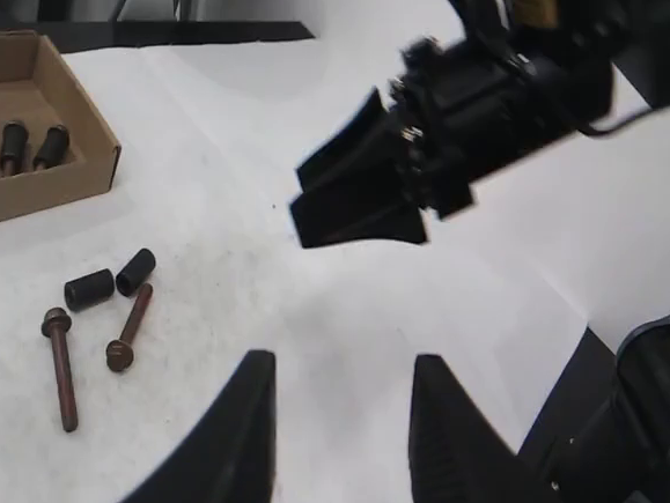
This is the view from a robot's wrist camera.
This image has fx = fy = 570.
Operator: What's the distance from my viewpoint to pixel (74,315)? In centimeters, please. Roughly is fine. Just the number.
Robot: 38
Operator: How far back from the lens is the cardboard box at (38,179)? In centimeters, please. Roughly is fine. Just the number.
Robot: 41
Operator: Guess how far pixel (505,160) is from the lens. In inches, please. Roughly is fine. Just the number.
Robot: 10
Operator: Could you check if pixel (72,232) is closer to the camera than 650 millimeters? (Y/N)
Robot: Y
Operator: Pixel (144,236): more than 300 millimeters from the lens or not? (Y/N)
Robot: Y
